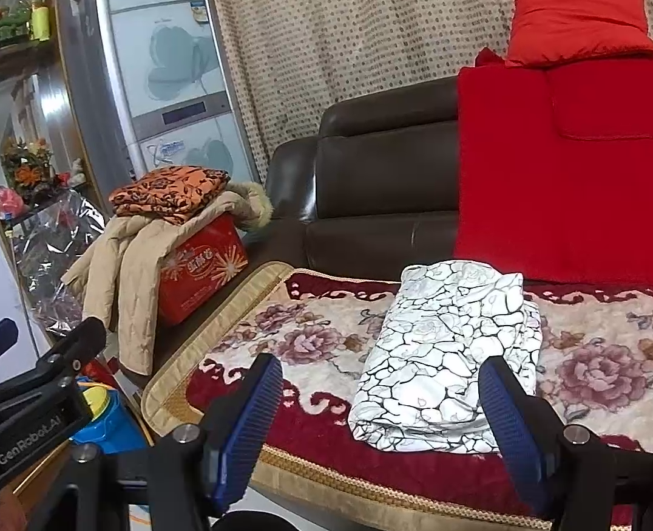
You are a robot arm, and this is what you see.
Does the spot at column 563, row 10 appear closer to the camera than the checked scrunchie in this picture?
I don't see any checked scrunchie in this image.
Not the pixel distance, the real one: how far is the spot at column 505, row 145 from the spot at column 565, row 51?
29.7 centimeters
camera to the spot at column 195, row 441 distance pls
8.7 centimeters
